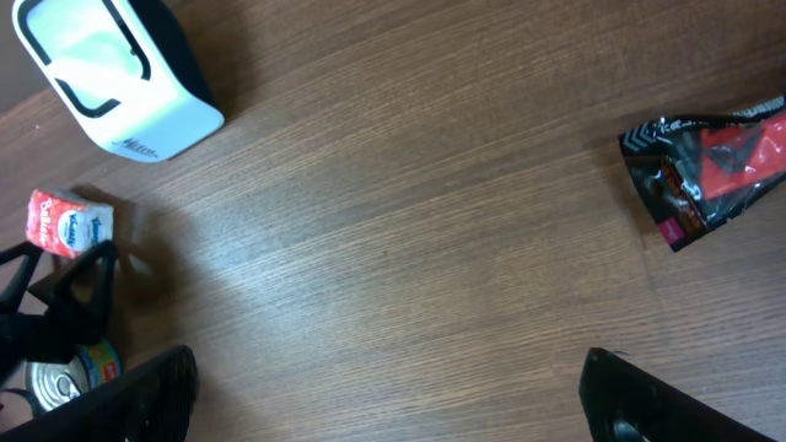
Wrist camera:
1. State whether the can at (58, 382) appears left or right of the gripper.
Should be left.
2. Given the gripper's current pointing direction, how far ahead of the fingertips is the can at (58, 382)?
Around 18.2 cm forward.
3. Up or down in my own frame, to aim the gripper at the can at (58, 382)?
Move down.
